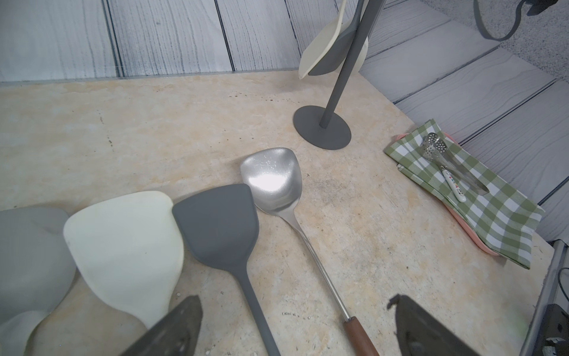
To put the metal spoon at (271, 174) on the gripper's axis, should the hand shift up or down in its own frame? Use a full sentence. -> To aim directly at the metal spoon at (271, 174), the end effector must shift, in its own frame, down.
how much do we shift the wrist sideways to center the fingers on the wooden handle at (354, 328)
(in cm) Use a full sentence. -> The lateral shift required before the jaws line up with the wooden handle at (354, 328) is 7.3 cm right.
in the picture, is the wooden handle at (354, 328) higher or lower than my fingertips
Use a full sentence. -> In the picture, the wooden handle at (354, 328) appears lower than the fingertips.
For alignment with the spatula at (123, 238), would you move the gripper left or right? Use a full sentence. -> To bring the tool in line with the spatula at (123, 238), nudge it left.
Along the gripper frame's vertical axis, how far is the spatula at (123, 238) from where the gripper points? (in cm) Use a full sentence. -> For the arm to point straight at the spatula at (123, 238), its up/down shift in gripper coordinates is 4.1 cm down.
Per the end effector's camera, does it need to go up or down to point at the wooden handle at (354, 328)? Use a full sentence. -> In the wrist camera image, pointing straight at the wooden handle at (354, 328) requires the gripper to move down.
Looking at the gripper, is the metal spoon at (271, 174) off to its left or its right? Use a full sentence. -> For alignment with the metal spoon at (271, 174), the direction of travel is left.
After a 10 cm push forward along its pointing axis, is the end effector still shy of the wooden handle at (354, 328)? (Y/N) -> N.
